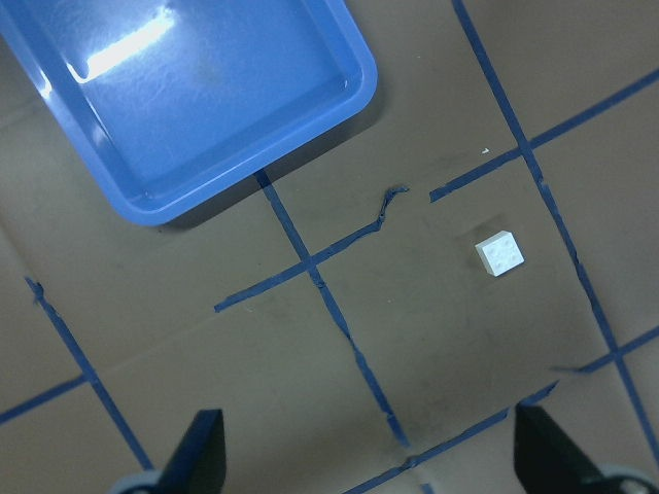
Q1. What's the distance to the surface at 278,75 from the camera position?
A1. 0.443 metres

Q2. need distance the surface at 91,219 to the surface at 494,162
A2. 0.388 metres

Q3. How far does the surface at 94,468 lie from the point of view of this shot?
A3. 0.480 metres

Q4. Along the viewing direction, how far away is the surface at 232,112?
A4. 0.445 metres

